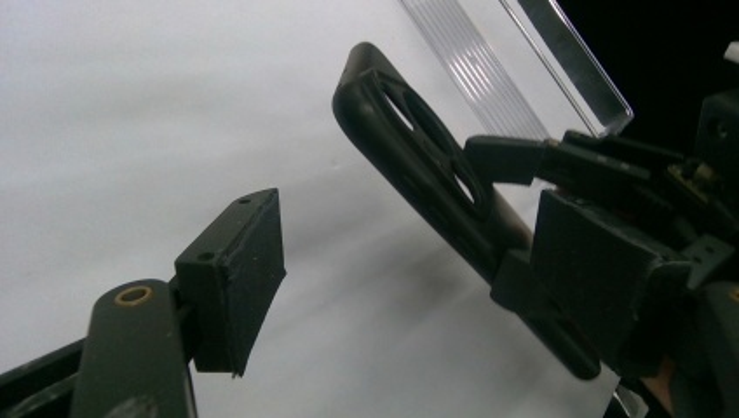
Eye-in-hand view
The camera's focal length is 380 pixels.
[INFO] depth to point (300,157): 22.5 cm
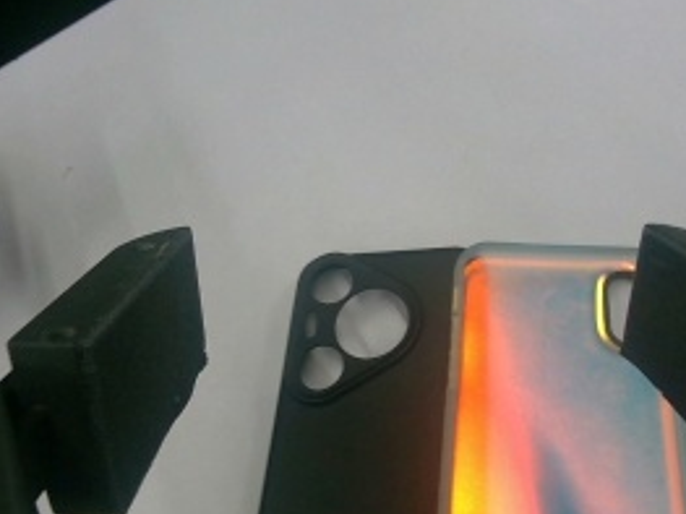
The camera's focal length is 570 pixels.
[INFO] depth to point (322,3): 34.4 cm
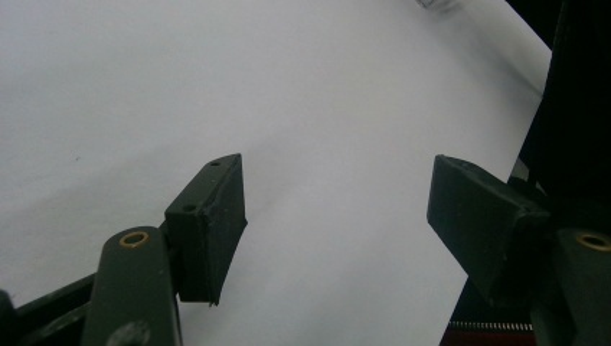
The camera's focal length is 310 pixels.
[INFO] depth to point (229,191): 9.0 cm
